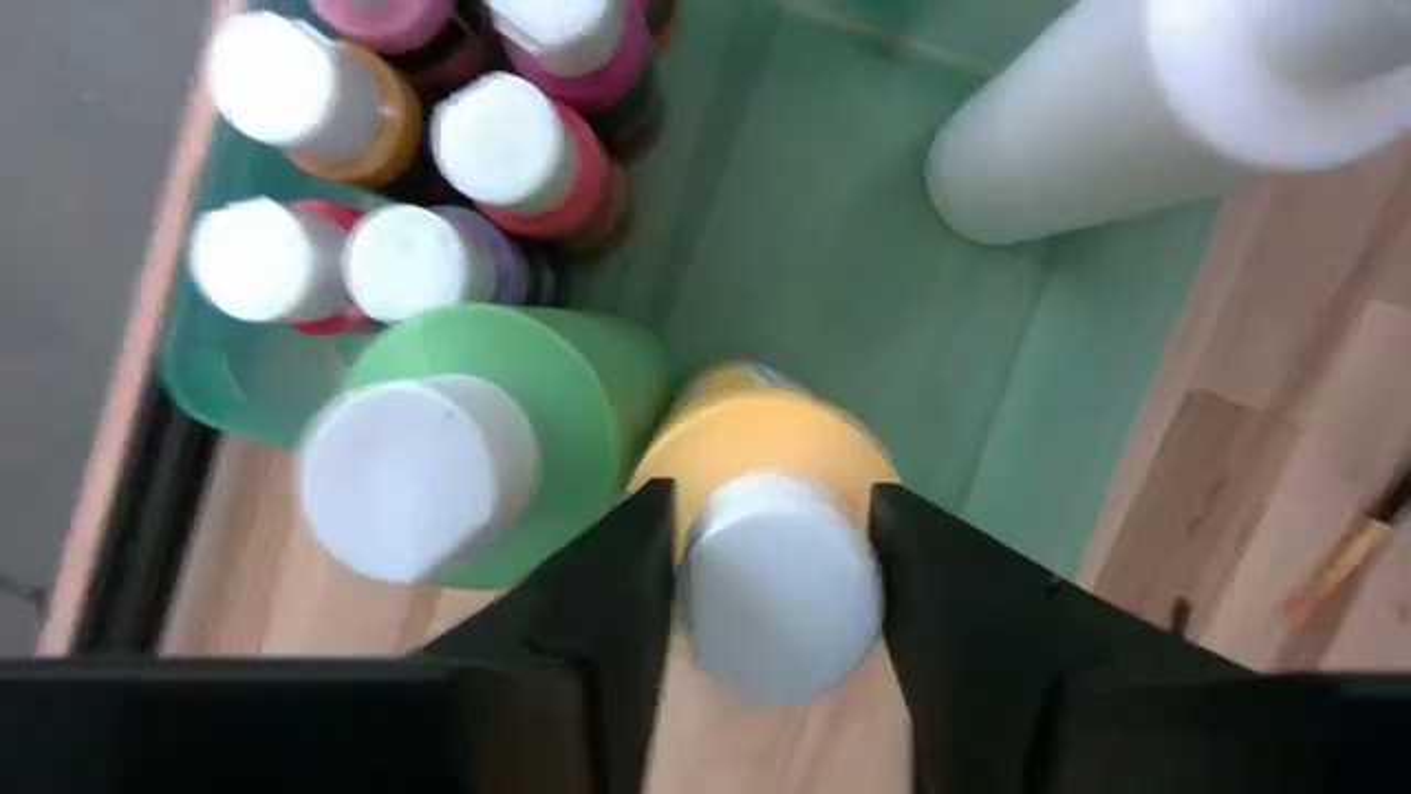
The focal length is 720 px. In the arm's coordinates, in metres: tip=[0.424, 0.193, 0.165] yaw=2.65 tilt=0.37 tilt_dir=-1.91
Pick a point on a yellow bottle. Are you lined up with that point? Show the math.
Yellow bottle: pixel (777, 464)
Going straight down, the gripper lands at: (777, 527)
Error right in the picture ≈ 0.000 m
Error up in the picture ≈ 0.009 m
Picture right, in the arm's axes = (cos(yaw), sin(yaw)) = (cos(2.65), sin(2.65)) = (-0.882, 0.472)
Picture up, in the arm's axes = (-sin(yaw), cos(yaw)) = (-0.472, -0.882)
Move = error right × picture right + error up × picture up = 0.000 × (-0.882, 0.472) + 0.009 × (-0.472, -0.882) = (-0.004, -0.008) m
New position = tip + move = (0.424, 0.193) + (-0.004, -0.008) = (0.420, 0.185) m
Length of the move = √((-0.004)² + (-0.008)²) = 0.009 m
Lined up (within 0.02 m)? 0.009 < 0.02, so yes
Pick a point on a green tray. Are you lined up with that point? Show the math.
Green tray: pixel (790, 265)
Going straight down, the gripper lands at: (777, 527)
Error right in the picture ≈ 0.009 m
Error up in the picture ≈ 0.070 m
Picture right, in the arm's axes = (cos(yaw), sin(yaw)) = (cos(2.65), sin(2.65)) = (-0.882, 0.472)
Picture up, in the arm's axes = (-sin(yaw), cos(yaw)) = (-0.472, -0.882)
Move = error right × picture right + error up × picture up = 0.009 × (-0.882, 0.472) + 0.070 × (-0.472, -0.882) = (-0.041, -0.057) m
New position = tip + move = (0.424, 0.193) + (-0.041, -0.057) = (0.383, 0.136) m
Length of the move = √((-0.041)² + (-0.057)²) = 0.070 m
Lined up (within 0.02 m)? 0.070 ≥ 0.02, so no
